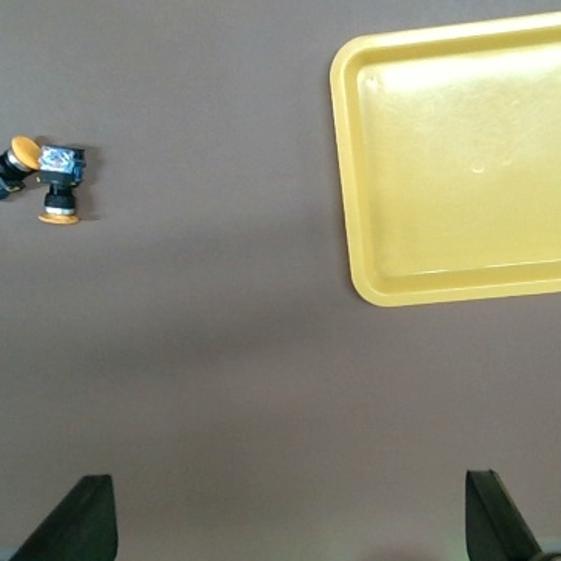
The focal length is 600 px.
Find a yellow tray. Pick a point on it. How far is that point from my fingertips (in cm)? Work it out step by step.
Where the fingertips would meet: pixel (291, 483), depth: about 16.4 cm
Yellow tray: pixel (517, 151), depth: about 58.9 cm
Forward = object depth - fingertip depth = 58.9 - 16.4 = 42.5 cm
Right of the fingertips: about 19.6 cm
Down from the fingertips: about -17.3 cm
Total distance = sqrt(forward^2 + right^2 + down^2) = sqrt(42.5^2 + 19.6^2 + (-17.3)^2) = 49.9 cm
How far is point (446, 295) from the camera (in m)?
0.608
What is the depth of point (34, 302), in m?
0.664
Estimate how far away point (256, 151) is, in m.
0.607
